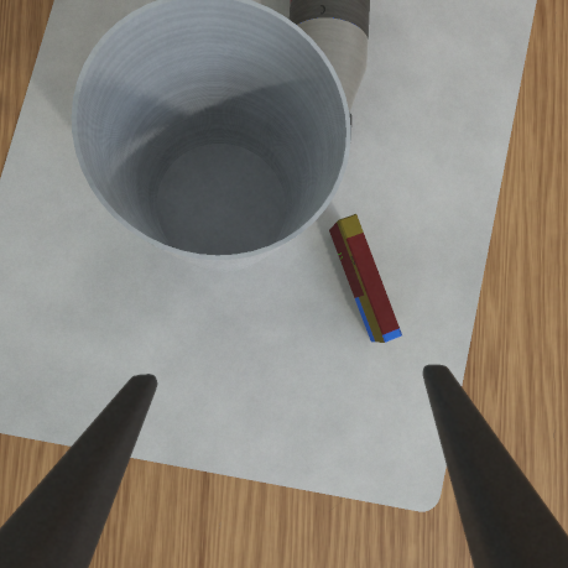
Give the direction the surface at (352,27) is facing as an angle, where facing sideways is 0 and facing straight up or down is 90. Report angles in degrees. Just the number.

65

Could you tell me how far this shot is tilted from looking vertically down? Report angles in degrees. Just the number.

8

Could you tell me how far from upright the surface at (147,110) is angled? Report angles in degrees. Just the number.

5

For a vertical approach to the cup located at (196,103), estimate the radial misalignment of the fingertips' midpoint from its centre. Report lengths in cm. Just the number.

8

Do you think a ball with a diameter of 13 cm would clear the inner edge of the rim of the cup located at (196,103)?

no

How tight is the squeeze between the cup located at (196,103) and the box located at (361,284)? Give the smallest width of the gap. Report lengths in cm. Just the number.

2

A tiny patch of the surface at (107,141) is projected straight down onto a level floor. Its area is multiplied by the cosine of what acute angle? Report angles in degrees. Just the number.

85

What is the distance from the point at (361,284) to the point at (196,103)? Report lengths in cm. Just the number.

12

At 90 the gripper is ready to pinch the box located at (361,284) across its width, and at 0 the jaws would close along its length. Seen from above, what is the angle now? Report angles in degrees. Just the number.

71

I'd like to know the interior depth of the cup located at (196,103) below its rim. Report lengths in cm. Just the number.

11

